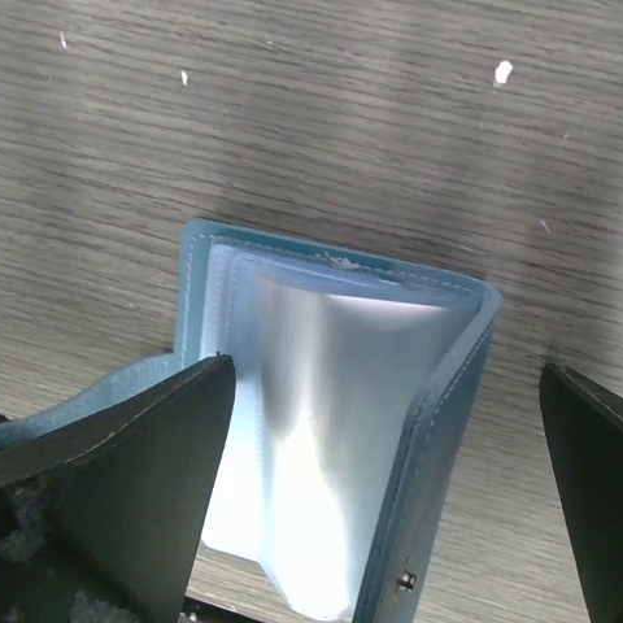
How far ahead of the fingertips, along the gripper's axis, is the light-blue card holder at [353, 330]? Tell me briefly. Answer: Close to 0.3 inches.
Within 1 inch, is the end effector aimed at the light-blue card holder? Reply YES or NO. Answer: YES
